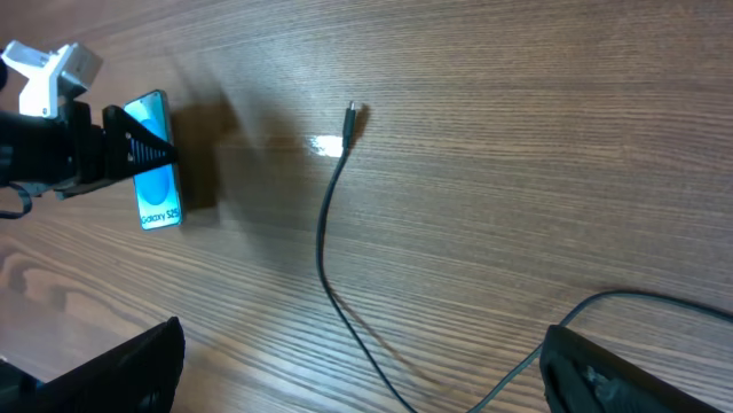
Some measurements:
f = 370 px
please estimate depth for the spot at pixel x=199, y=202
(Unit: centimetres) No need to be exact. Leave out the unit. 42
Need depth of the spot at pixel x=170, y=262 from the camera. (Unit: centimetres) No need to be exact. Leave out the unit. 45
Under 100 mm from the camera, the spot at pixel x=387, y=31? No
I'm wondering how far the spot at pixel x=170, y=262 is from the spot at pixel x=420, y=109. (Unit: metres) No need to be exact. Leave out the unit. 0.35
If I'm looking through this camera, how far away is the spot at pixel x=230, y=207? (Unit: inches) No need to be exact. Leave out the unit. 16
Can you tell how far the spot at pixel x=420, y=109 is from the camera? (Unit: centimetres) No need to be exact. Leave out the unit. 30
